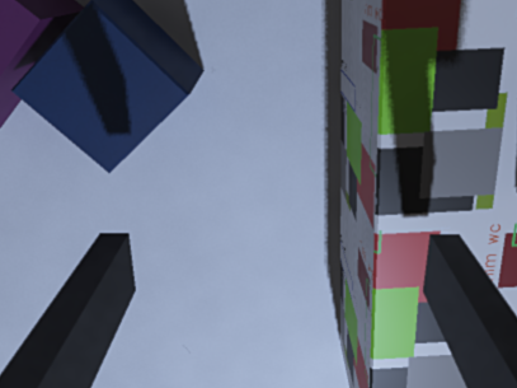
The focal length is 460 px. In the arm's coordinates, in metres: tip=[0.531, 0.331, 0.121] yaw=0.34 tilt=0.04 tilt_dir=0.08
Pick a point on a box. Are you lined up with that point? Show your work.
Box: pixel (449, 103)
Spot straight below the gripper: (272, 153)
Gap right in the image ≈ 0.043 m
Gap up in the image ≈ 0.037 m
Image right, in the arm's axes = (cos(yaw), sin(yaw)) = (cos(0.34), sin(0.34)) = (0.943, 0.333)
Image up, in the arm's axes = (-sin(yaw), cos(yaw)) = (-0.333, 0.943)
Move = gap right * image right + gap up * image up = 0.043 * (0.943, 0.333) + 0.037 * (-0.333, 0.943) = (0.028, 0.049) m
Target = tip + move = (0.531, 0.331) + (0.028, 0.049) = (0.559, 0.380) m
Distance to move = sqrt(0.028^2 + 0.049^2) = 0.056 m
Lined up (within 0.02 m)? 0.056 >= 0.02, so no
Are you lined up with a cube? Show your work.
Cube: pixel (109, 79)
Spot straight below the gripper: (272, 153)
Gap right in the image ≈ -0.049 m
Gap up in the image ≈ 0.039 m
Image right, in the arm's axes = (cos(yaw), sin(yaw)) = (cos(0.34), sin(0.34)) = (0.943, 0.333)
Image up, in the arm's axes = (-sin(yaw), cos(yaw)) = (-0.333, 0.943)
Move = gap right * image right + gap up * image up = -0.049 * (0.943, 0.333) + 0.039 * (-0.333, 0.943) = (-0.059, 0.020) m
Target = tip + move = (0.531, 0.331) + (-0.059, 0.020) = (0.472, 0.351) m
Distance to move = sqrt((-0.059)^2 + 0.020^2) = 0.062 m
Lined up (within 0.02 m)? 0.062 >= 0.02, so no
